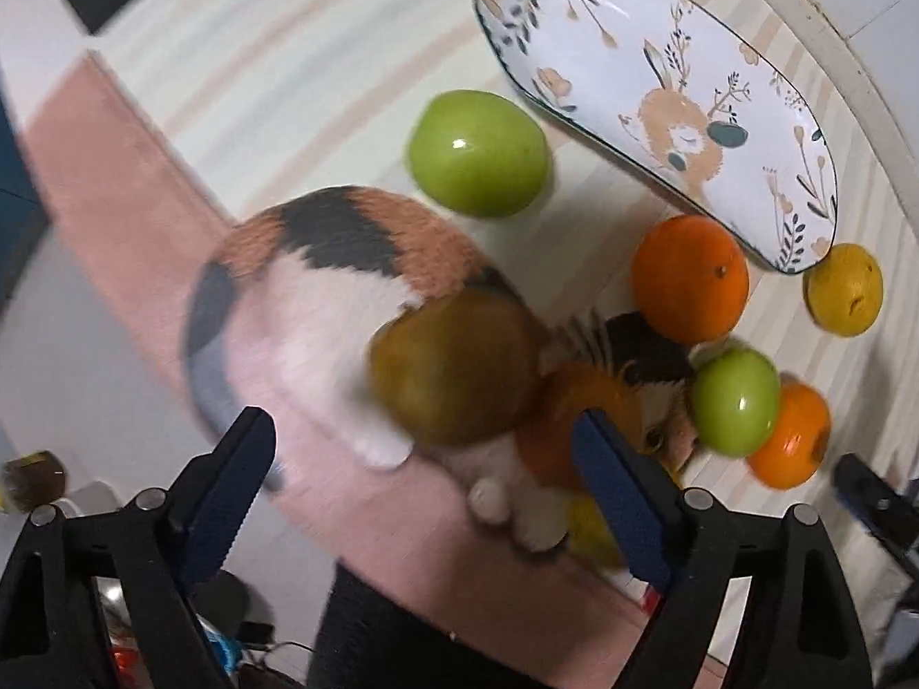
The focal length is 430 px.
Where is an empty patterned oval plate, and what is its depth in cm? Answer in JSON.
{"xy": [661, 94], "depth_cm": 20.5}
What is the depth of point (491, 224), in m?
0.20
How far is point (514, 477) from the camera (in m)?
0.19
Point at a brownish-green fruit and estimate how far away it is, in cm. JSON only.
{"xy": [457, 367], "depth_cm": 13.9}
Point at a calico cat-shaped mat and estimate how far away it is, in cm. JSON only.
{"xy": [343, 267], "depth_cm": 19.5}
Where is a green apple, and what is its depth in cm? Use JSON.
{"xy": [478, 154], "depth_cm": 15.6}
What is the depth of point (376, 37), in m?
0.21
